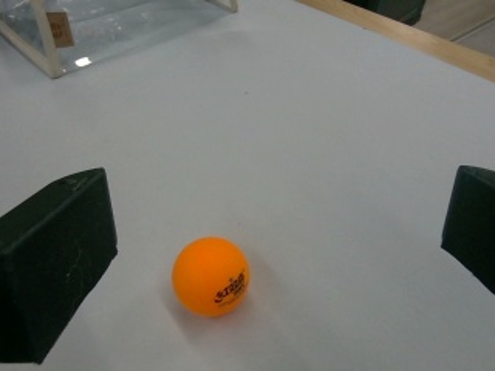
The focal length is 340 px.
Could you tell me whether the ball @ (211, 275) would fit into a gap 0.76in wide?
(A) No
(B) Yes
A
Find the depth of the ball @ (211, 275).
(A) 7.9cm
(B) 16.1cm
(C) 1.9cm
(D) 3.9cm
B
